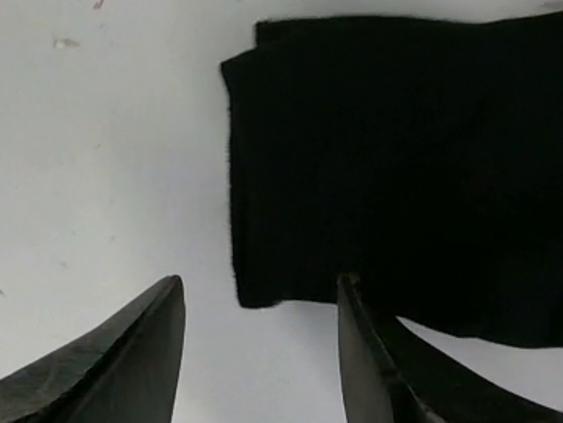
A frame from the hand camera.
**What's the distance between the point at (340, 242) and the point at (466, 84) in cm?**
5.8

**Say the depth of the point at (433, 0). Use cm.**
15.3

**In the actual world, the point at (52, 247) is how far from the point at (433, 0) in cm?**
13.6

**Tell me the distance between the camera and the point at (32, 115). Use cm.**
17.6

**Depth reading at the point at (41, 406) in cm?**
7.5

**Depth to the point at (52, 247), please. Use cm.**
19.9

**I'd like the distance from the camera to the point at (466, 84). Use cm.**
15.7

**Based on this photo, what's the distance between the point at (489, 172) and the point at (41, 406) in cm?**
13.4

